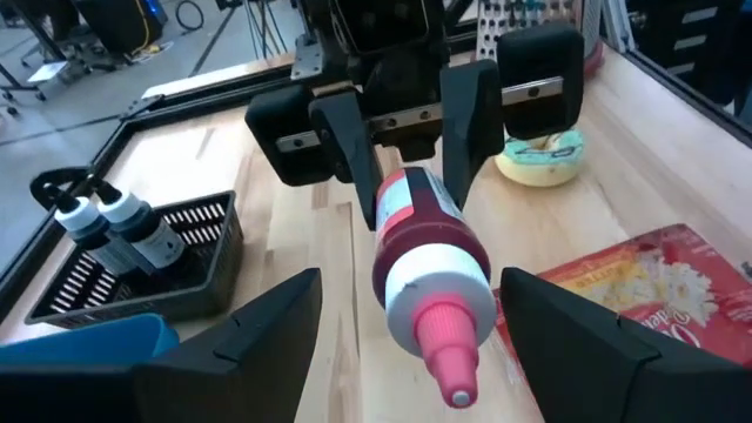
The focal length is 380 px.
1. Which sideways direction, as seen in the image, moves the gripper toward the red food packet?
Right.
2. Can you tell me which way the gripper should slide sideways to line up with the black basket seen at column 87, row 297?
Left.
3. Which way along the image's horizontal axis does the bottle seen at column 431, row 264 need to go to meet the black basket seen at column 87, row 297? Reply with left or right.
Left.
